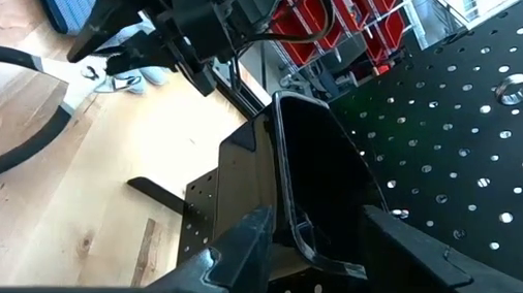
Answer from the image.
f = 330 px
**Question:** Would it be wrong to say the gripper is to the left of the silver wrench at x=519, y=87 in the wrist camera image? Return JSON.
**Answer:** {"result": "no"}

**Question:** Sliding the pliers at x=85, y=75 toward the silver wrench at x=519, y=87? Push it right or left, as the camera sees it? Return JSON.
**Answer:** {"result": "right"}

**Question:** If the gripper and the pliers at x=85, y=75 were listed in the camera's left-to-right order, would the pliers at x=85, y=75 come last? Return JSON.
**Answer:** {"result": "no"}

